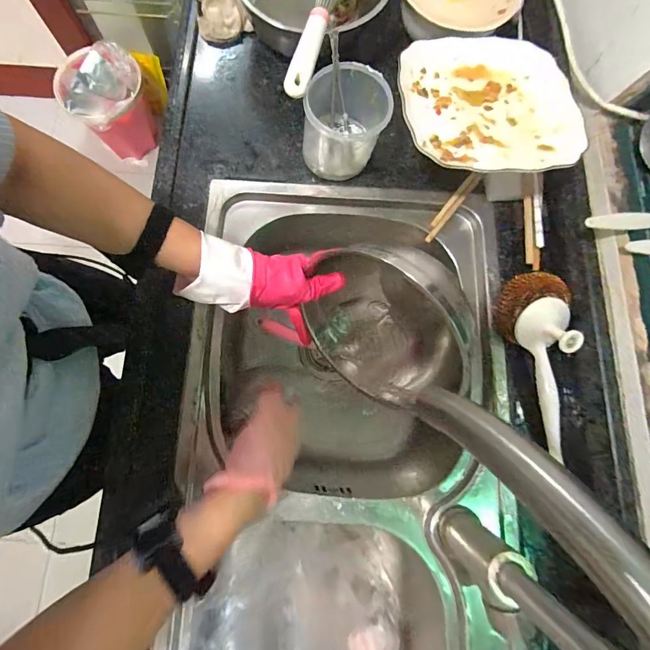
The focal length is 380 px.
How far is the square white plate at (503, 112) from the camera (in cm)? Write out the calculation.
Opposite edges: (402, 110), (580, 110)
Physical span ≈ 20.9 cm
Apparent span = 580 - 402 = 178 px
Depth = focal length · physical span / apparent span = 380 · 20.9 / 178 = 44.6 cm
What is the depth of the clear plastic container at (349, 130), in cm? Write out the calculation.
Opposite edges: (345, 62), (345, 180)
Physical span ≈ 14.9 cm
Apparent span = 180 - 62 = 118 px
Depth = focal length · physical span / apparent span = 380 · 14.9 / 118 = 48.0 cm
